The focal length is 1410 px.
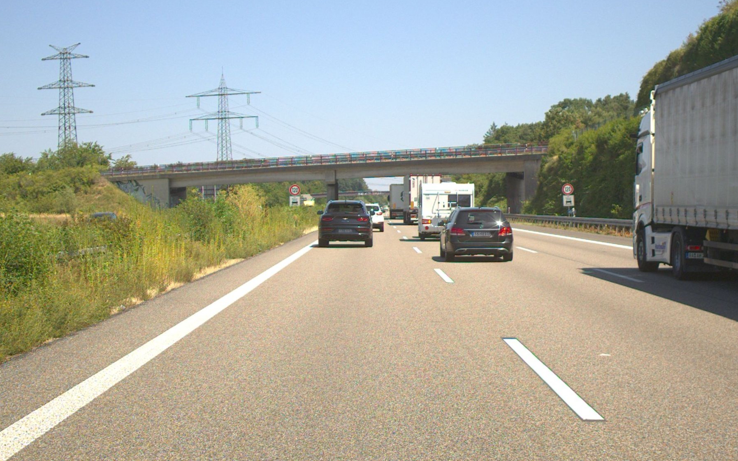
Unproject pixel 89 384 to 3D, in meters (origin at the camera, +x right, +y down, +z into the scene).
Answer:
(-2.32, 1.27, 11.72)

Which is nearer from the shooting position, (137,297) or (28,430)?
(28,430)

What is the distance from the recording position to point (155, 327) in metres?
17.2

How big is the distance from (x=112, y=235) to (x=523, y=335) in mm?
11743

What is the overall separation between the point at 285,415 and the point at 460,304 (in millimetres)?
11463

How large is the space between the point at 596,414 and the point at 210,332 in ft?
24.1

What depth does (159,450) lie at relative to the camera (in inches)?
342

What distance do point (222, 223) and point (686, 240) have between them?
1669cm

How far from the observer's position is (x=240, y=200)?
1824 inches

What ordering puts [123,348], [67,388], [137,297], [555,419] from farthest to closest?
[137,297], [123,348], [67,388], [555,419]

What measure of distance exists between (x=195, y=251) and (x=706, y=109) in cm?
1135

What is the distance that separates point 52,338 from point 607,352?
5942 mm

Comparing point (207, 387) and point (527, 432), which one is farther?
point (207, 387)

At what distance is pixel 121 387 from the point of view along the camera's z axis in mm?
11670

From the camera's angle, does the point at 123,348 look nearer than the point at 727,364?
No

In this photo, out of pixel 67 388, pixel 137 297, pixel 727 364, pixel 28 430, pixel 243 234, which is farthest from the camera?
pixel 243 234

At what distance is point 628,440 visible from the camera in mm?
9160

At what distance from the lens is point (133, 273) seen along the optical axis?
24.1 metres

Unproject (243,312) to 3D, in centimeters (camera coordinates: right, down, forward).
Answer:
(-174, 113, 1961)

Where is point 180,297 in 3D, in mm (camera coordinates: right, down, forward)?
(-3020, 1076, 22664)

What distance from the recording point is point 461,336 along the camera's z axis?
16287 millimetres

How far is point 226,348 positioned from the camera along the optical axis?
1475 cm

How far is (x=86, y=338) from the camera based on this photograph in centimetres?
1580
